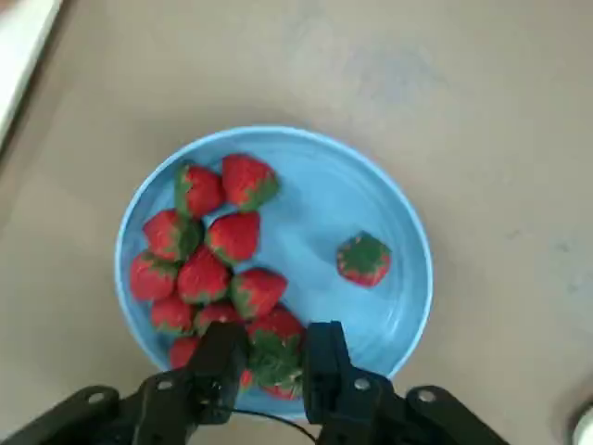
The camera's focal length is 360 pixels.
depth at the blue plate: 0.240 m.
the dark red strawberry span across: 0.031 m.
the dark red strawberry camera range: 0.210 m.
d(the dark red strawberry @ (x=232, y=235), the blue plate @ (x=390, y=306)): 0.115 m.
